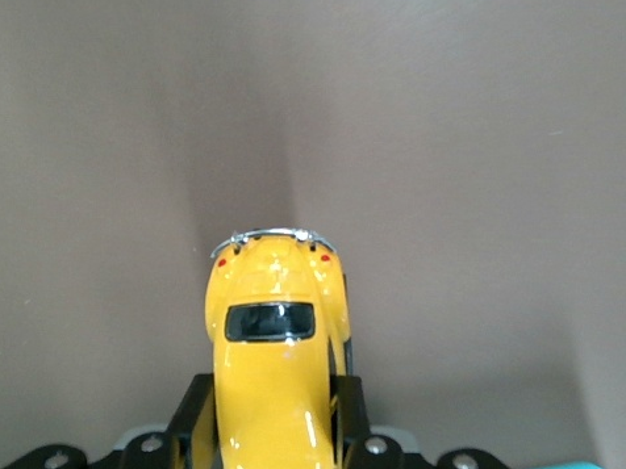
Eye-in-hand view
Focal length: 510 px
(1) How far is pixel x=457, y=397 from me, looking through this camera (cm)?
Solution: About 26.5 cm.
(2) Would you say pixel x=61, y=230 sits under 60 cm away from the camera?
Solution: Yes.
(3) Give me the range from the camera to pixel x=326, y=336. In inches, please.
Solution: About 6.0 in.
